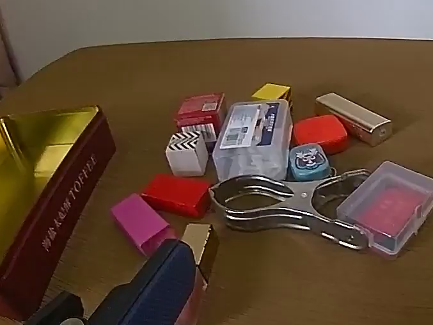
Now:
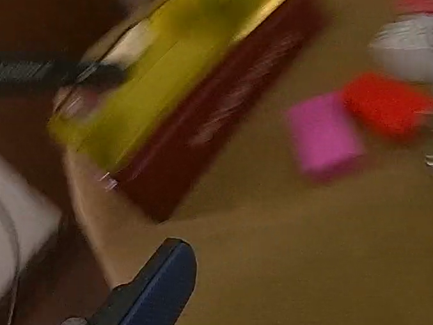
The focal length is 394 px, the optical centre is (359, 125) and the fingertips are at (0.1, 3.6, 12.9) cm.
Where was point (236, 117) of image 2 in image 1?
[66, 225]
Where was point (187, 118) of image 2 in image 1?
[32, 229]
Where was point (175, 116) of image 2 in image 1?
[24, 230]
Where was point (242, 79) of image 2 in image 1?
[66, 195]
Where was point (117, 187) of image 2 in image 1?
out of view
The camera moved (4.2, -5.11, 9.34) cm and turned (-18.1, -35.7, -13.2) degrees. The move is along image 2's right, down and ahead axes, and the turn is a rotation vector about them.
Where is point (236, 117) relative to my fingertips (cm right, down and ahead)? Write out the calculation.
Match in image 1: (66, 225)
Lens distortion: too large to triangulate
Depth by eye ≈ 29.8 cm
Right of the camera ≈ -9.7 cm
Down from the camera ≈ -0.6 cm
From the fingertips = (right, down, depth) - fingertips = (-9.7, -0.6, 29.8) - (0.1, 3.6, 12.9) = (-9.8, -4.2, 16.9) cm
If I closed now, would that point be between the fingertips? no
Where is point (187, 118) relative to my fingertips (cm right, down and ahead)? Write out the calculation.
Match in image 1: (32, 229)
Lens distortion: too large to triangulate
Depth by eye ≈ 25.9 cm
Right of the camera ≈ -12.2 cm
Down from the camera ≈ -0.5 cm
From the fingertips = (right, down, depth) - fingertips = (-12.2, -0.5, 25.9) - (0.1, 3.6, 12.9) = (-12.3, -4.1, 13.0) cm
If I closed now, would that point be between the fingertips? no
